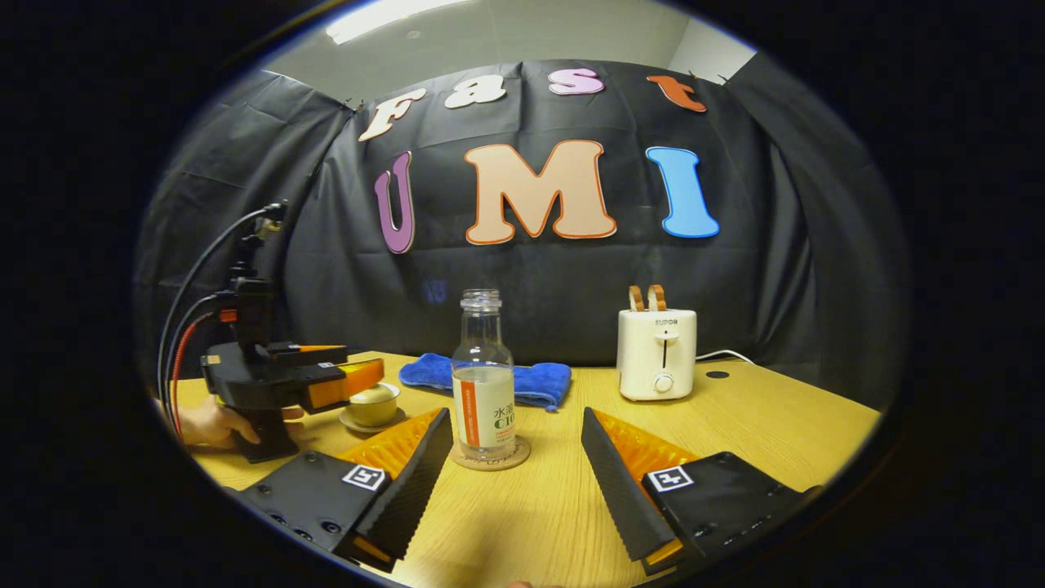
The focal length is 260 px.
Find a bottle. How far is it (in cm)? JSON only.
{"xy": [480, 362], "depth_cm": 23.5}
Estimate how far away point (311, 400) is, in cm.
18.5
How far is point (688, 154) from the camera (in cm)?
51.3
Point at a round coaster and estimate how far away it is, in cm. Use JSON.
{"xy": [487, 466], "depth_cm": 22.9}
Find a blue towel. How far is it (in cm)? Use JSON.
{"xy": [542, 380], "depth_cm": 45.8}
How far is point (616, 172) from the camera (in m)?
0.563
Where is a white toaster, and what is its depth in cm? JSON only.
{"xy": [655, 331], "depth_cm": 36.7}
